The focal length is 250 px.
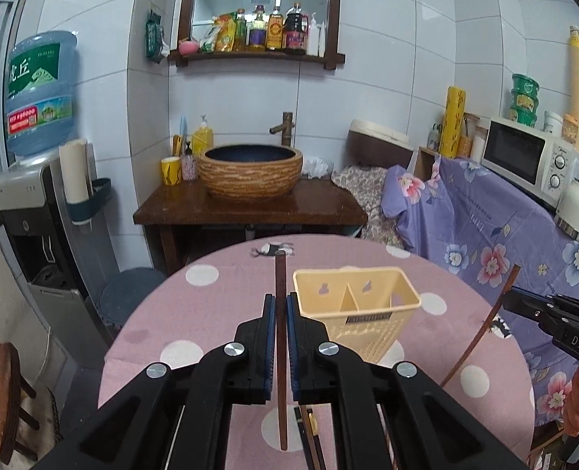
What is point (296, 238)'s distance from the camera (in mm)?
653

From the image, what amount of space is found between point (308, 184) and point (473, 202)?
0.712m

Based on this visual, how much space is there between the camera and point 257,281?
1.629 feet

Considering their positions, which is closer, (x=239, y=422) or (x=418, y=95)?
(x=239, y=422)

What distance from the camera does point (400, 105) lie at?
1070 mm

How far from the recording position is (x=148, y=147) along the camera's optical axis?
80.0 cm

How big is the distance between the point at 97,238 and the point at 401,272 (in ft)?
3.047

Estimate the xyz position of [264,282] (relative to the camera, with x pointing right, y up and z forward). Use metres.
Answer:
(-0.050, -0.095, 0.498)

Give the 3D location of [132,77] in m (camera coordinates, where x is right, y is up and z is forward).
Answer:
(-0.502, 0.515, 0.571)

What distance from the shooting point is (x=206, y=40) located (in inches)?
29.56

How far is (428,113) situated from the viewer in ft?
3.592

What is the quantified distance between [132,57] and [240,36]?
46.2cm

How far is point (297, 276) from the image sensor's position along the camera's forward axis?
0.290 meters

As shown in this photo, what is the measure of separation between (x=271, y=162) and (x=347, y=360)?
0.735m

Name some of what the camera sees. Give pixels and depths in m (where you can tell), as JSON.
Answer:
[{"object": "holder", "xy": [356, 310]}, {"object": "bench", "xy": [207, 322], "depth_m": 0.391}]

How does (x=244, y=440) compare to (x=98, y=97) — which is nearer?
(x=244, y=440)

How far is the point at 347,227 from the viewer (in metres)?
0.853

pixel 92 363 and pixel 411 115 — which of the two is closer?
pixel 92 363
